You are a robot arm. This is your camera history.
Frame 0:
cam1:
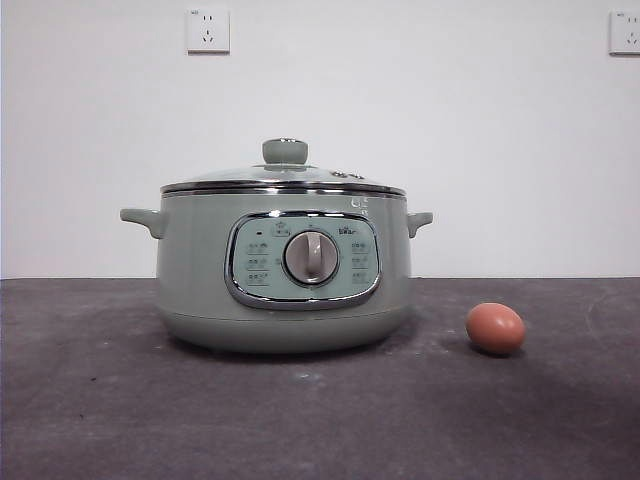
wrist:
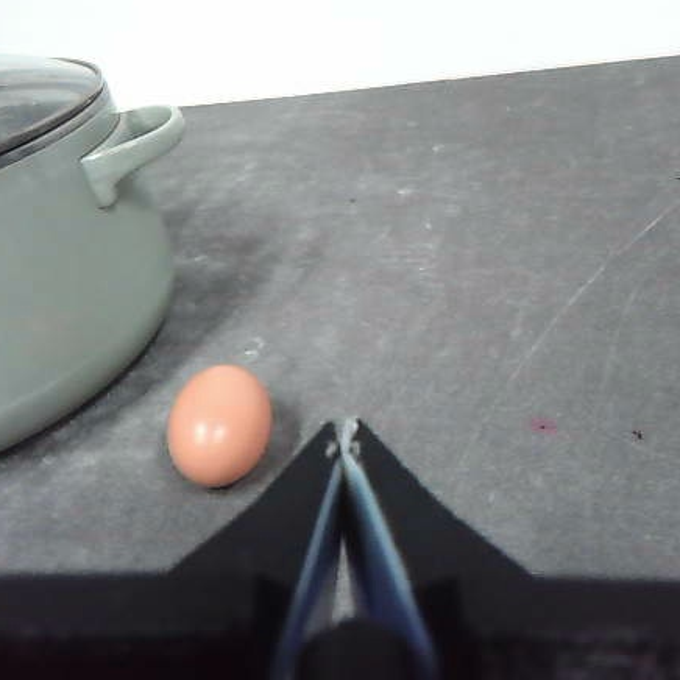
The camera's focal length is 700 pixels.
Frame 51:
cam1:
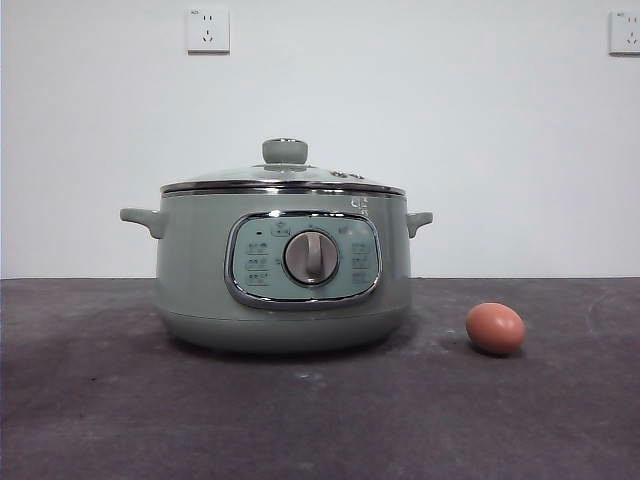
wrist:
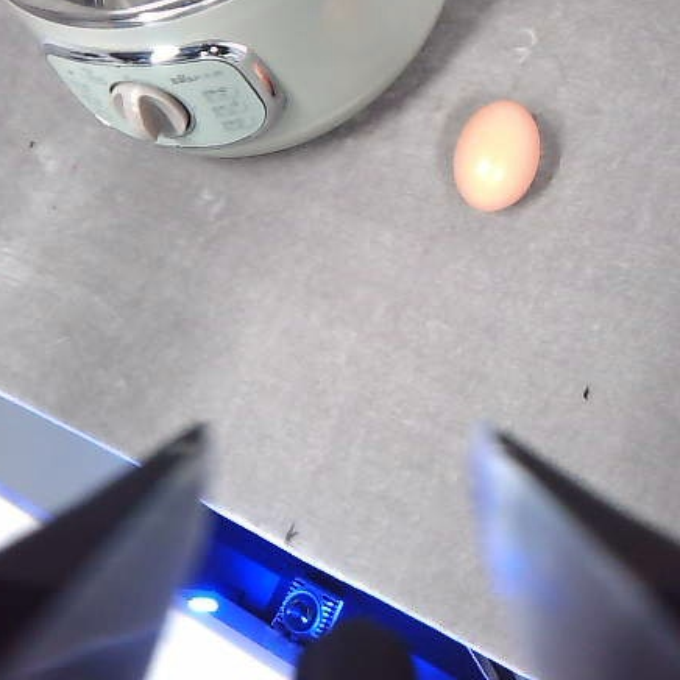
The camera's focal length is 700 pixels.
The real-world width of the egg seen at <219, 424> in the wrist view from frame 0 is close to 43 millimeters.
